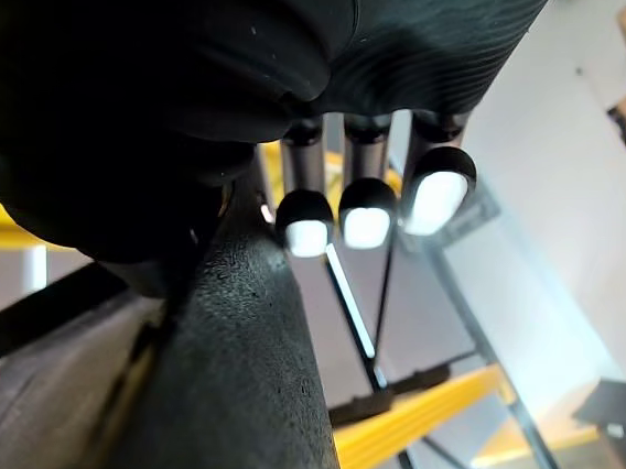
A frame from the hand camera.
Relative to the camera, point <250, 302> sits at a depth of 7.7 cm.
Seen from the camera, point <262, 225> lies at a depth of 10.9 cm.
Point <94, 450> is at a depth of 4.7 cm.
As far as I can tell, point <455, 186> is 10.9 cm from the camera.
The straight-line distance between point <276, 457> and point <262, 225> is 6.7 cm.
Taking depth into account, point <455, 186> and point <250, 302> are 7.6 cm apart.
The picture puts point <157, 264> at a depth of 7.0 cm.
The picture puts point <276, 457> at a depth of 5.9 cm.
